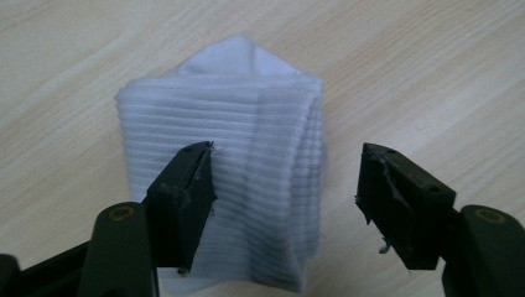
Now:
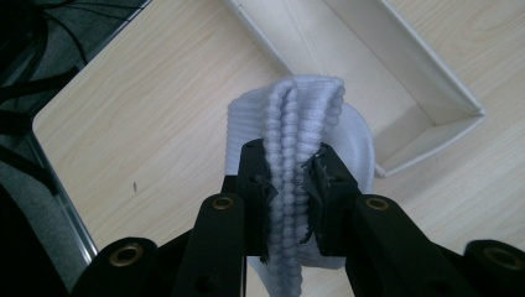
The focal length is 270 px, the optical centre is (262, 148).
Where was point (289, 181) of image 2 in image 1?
moved
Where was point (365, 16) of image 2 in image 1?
out of view
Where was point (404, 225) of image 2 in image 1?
on the gripper
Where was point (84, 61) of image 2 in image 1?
out of view
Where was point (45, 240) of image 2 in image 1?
out of view
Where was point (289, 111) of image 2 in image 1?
moved
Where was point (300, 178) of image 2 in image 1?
moved
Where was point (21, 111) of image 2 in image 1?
out of view
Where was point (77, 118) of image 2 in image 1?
out of view
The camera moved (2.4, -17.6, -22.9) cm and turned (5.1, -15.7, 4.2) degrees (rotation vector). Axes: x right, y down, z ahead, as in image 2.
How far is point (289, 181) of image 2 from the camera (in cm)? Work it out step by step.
Match in image 1: it moved, so can't triangulate
Depth ≈ 9.6 cm
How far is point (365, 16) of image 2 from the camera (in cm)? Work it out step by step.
Match in image 1: out of view, so can't triangulate
Depth ≈ 29.6 cm
